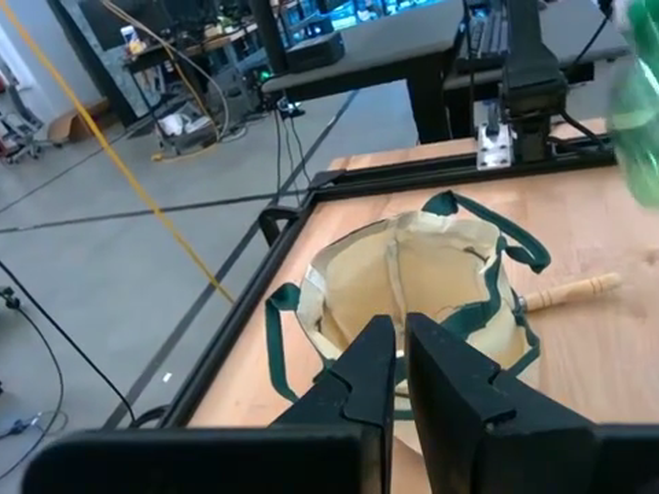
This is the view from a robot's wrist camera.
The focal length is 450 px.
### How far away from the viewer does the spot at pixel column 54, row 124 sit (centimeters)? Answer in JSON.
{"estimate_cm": 584.6}

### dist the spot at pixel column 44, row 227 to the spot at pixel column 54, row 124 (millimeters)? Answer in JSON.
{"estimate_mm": 2679}

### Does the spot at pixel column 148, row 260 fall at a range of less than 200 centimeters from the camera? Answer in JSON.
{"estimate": false}

